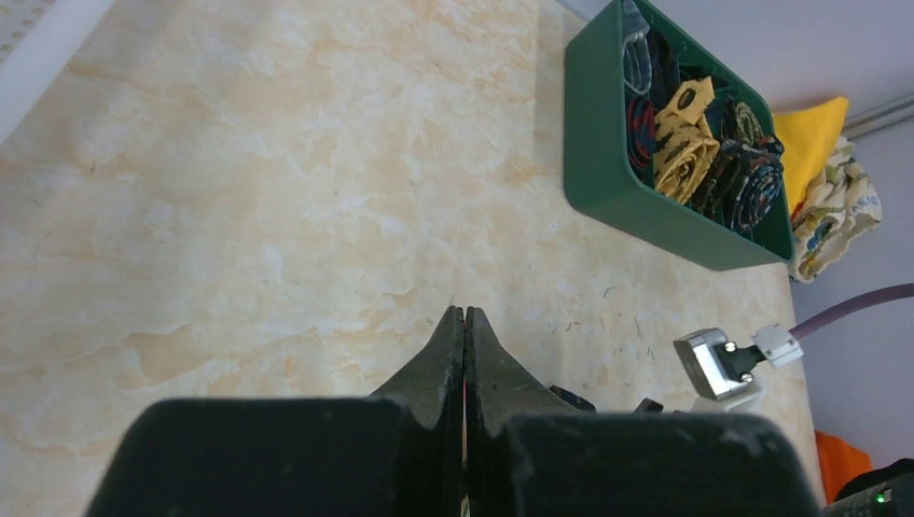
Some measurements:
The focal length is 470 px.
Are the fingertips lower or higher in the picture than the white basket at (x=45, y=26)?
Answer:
In the picture, the fingertips appear lower than the white basket at (x=45, y=26).
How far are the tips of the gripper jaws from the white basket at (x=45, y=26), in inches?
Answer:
The fingertips are 7.4 inches from the white basket.
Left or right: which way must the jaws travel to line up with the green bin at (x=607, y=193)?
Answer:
Pretty sure it's right.
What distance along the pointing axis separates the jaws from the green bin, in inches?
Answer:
Something like 9.4 inches.
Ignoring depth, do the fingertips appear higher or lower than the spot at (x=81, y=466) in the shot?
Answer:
The fingertips are higher in the shot.
